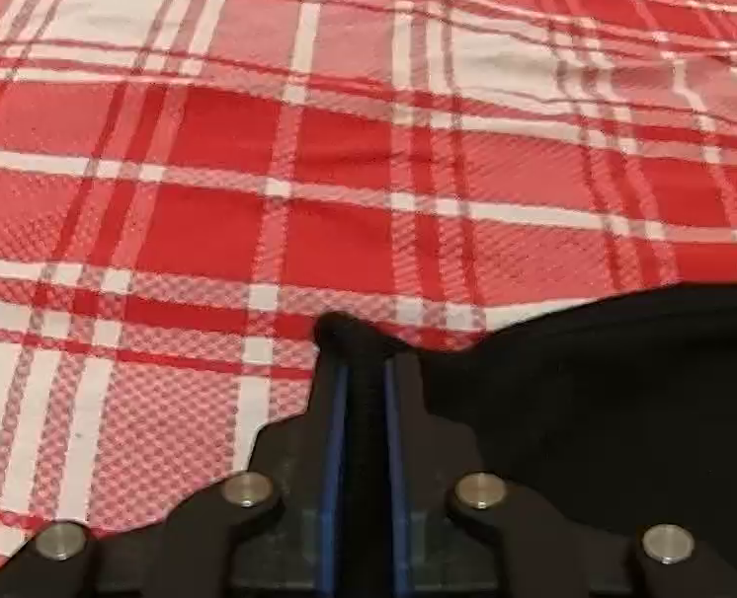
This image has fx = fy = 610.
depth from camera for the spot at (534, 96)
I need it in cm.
19.9 centimetres.
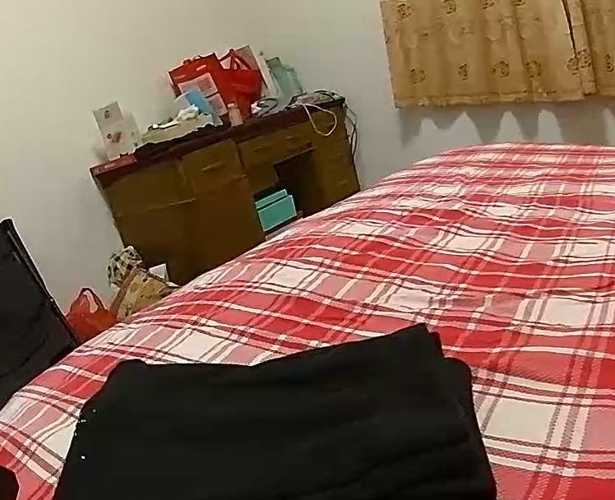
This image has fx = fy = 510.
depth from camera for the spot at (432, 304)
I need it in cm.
49.9 centimetres.
